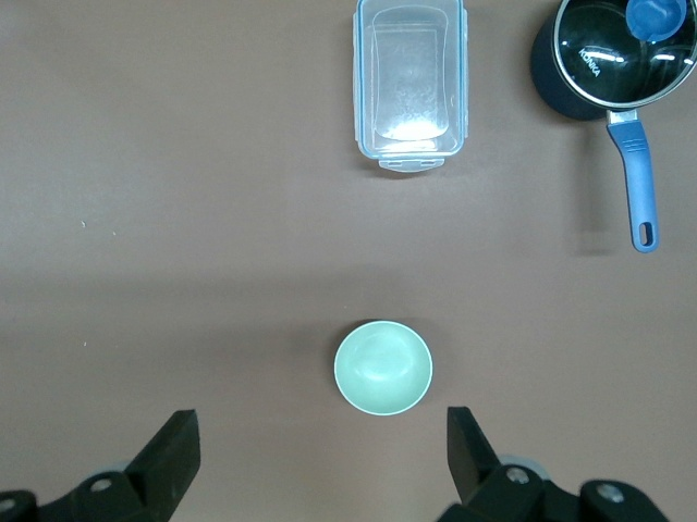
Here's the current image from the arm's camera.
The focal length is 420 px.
How far is the spot at pixel (354, 418) away from the spot at pixel (374, 265) in centimeters?
approx. 23.8 centimetres

What's the depth to the spot at pixel (356, 228) in centimeters?
approx. 61.4 centimetres

Please report the distance between the lens and the green bowl. I need it in centimeters. If it isn't there, say "skip".
approx. 62.9 centimetres

